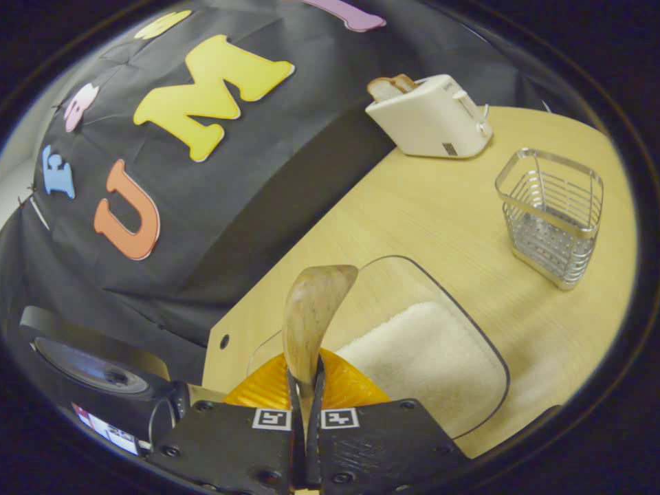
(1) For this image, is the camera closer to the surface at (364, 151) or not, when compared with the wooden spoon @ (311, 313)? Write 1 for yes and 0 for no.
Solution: 0
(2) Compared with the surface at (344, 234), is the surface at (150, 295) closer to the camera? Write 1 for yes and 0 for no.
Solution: 0
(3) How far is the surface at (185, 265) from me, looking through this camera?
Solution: roughly 0.607 metres
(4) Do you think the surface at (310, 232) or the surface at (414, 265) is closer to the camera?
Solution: the surface at (414, 265)
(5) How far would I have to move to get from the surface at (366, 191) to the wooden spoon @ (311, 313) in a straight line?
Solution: roughly 0.482 metres
